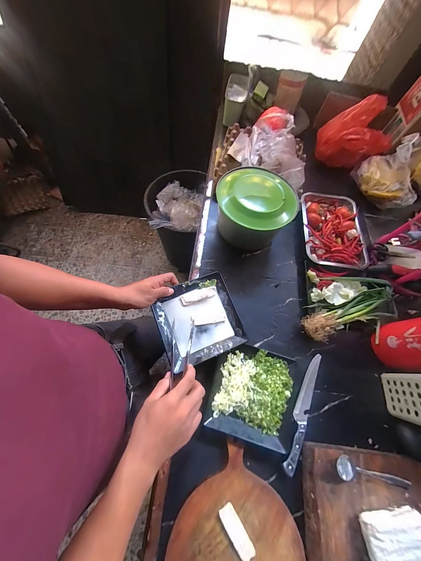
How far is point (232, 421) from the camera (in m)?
0.433
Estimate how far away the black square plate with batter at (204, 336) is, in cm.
47.8
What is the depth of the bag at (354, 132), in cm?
76.9
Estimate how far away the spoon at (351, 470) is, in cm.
39.1
